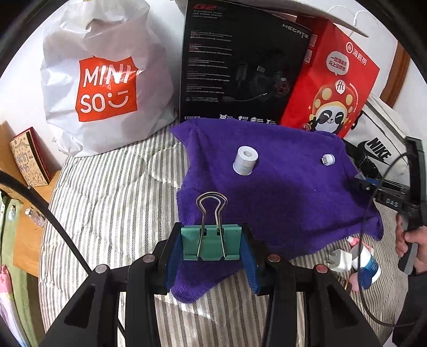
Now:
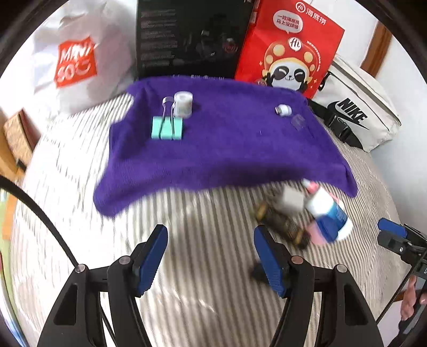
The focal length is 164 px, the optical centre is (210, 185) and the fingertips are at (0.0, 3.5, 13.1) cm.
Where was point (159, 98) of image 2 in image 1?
[213, 147]
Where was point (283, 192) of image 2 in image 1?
[340, 257]
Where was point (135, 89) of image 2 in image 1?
[183, 132]
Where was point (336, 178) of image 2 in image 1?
[370, 228]
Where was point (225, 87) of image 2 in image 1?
[277, 135]
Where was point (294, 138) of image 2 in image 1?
[337, 189]
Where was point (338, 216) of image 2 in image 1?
[372, 267]
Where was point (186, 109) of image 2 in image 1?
[251, 167]
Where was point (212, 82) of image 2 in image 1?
[265, 128]
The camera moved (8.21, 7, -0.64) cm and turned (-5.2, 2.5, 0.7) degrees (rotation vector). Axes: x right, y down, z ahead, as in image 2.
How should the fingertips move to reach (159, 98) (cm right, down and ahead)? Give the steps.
In image 1: (213, 147)
Lens distortion: too large to triangulate
Estimated depth ≈ 24.7 cm
Right of the camera ≈ -9.0 cm
Down from the camera ≈ -15.2 cm
Offset = (right, down, depth) - fingertips = (-9.0, -15.2, 24.7) - (0.0, 3.5, 13.1) = (-9.0, -18.7, 11.6) cm
Would closing now pinch that exact spot? no
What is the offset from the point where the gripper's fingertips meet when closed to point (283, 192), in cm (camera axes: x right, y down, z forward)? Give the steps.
In image 1: (340, 257)
Lens distortion: too large to triangulate
Estimated depth ≈ 17.2 cm
Right of the camera ≈ 8.2 cm
Down from the camera ≈ 0.8 cm
Offset = (right, down, depth) - fingertips = (8.2, 0.8, 17.2) - (0.0, 3.5, 13.1) = (8.2, -2.7, 4.1) cm
Would closing now pinch that exact spot? no
